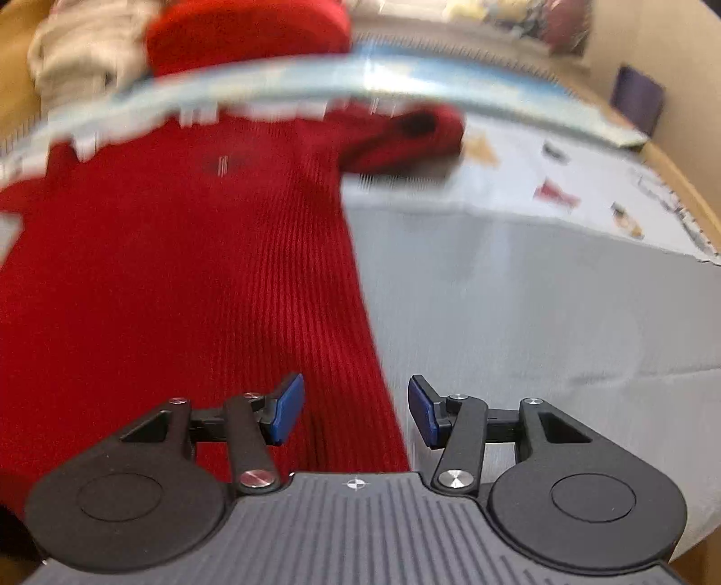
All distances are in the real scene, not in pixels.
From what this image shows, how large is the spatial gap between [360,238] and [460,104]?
0.47 m

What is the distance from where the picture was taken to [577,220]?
0.36 meters

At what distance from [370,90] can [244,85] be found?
0.962ft

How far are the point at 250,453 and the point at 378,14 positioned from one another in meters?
1.42

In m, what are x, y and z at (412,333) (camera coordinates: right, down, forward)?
(0.042, 0.023, 0.250)

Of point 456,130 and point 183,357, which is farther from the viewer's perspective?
point 456,130

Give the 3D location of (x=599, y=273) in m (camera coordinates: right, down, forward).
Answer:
(0.268, -0.032, 0.304)

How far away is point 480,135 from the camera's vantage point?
492 mm

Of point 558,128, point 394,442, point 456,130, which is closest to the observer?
point 394,442

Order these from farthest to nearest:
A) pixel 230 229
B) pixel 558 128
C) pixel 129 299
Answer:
pixel 558 128, pixel 230 229, pixel 129 299

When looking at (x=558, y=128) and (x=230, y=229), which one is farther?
(x=558, y=128)

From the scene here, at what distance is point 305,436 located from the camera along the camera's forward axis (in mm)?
190

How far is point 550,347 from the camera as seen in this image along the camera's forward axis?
0.804 feet

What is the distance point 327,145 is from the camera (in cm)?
40.1

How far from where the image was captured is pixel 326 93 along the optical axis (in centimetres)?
56.2

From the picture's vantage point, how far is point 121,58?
0.59 metres

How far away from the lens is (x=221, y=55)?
66.8 centimetres

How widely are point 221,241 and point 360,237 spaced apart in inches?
5.21

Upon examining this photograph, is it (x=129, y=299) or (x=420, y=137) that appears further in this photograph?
(x=420, y=137)

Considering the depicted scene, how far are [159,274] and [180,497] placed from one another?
0.899 ft

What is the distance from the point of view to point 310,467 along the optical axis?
17.9cm

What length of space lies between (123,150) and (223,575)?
62.0 cm

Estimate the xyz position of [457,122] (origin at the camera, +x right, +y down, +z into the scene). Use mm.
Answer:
(128, -230, 374)
